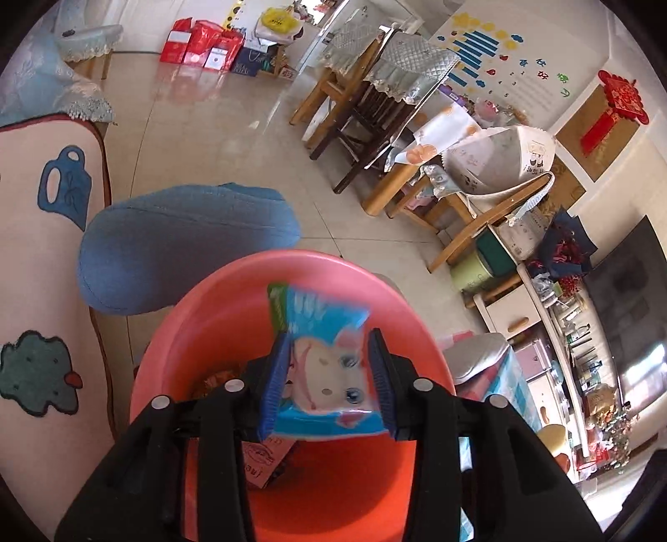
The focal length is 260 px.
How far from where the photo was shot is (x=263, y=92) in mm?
1876

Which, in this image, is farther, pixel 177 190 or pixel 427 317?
pixel 427 317

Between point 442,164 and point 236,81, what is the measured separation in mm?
2001

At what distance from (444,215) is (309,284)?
1.859 metres

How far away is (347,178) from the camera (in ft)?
4.156

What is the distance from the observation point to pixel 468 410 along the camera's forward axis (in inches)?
2.67

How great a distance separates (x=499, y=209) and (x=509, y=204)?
0.061 metres

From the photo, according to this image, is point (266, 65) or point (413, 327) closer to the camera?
point (413, 327)

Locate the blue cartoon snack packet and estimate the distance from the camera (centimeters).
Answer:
(321,359), 10.8 centimeters

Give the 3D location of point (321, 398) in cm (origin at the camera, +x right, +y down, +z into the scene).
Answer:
(-0.3, 5.2, 9.7)

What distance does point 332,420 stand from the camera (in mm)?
95

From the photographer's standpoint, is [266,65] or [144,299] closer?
[144,299]

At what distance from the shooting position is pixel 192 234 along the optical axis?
20.0cm

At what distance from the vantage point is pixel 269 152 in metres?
1.271

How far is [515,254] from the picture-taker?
4.074 ft

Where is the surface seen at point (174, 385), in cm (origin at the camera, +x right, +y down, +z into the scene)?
(-8.2, 6.0, 10.8)

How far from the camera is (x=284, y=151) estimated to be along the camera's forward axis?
1.352 meters

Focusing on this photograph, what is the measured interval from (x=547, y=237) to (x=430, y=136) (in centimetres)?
89.0
